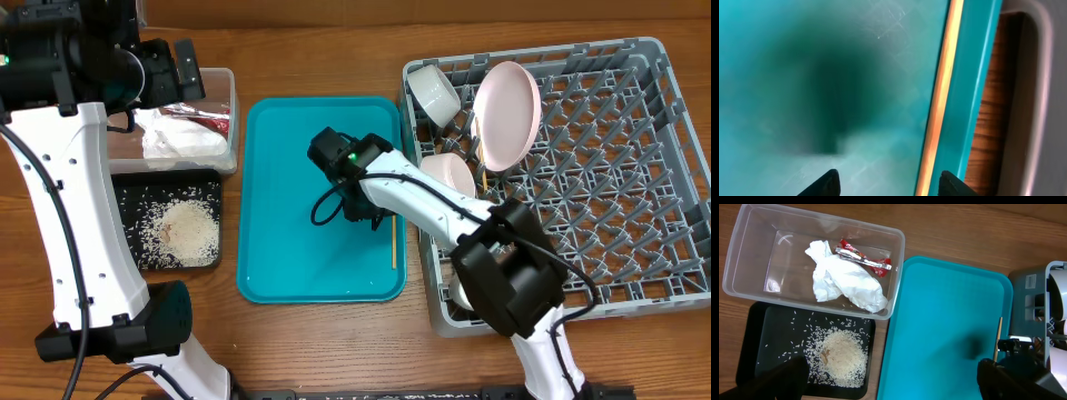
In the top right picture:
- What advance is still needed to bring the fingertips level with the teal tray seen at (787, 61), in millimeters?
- 26 mm.
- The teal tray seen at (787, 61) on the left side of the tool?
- Yes.
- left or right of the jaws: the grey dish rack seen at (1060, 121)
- Right.
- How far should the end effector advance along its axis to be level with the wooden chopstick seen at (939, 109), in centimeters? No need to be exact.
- 3 cm.
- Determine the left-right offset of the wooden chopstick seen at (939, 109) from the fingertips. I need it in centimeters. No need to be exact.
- Right 3 cm.
